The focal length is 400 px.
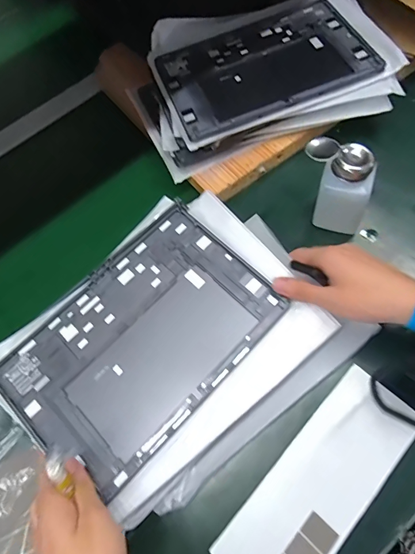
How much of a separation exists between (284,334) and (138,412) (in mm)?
156

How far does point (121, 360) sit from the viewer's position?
39.0 centimetres

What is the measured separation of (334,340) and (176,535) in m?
0.239

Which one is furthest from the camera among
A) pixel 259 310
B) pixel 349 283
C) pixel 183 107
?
pixel 183 107

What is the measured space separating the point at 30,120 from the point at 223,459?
66.3 centimetres

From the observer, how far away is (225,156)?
0.502 metres

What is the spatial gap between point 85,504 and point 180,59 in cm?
52.5

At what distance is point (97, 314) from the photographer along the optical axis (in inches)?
16.15

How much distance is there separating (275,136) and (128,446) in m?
0.389

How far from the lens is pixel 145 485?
352 millimetres

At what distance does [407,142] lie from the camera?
51.5 cm

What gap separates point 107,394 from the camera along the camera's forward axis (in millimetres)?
380

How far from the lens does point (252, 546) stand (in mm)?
372

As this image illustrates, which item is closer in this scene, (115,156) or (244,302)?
(244,302)

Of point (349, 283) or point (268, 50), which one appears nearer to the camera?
point (349, 283)

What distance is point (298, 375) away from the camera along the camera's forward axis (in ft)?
1.289

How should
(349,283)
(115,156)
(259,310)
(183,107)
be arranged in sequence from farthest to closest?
(115,156) > (183,107) > (259,310) > (349,283)

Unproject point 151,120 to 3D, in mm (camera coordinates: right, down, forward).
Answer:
(-79, -220, 549)

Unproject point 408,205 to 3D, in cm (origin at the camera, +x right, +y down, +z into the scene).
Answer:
(24.3, -8.7, 46.9)

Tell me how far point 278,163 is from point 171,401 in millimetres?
326

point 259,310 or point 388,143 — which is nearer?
point 259,310

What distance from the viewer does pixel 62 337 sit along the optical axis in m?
0.403

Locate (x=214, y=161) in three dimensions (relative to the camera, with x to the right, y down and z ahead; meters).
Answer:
(0.010, -0.148, 0.502)
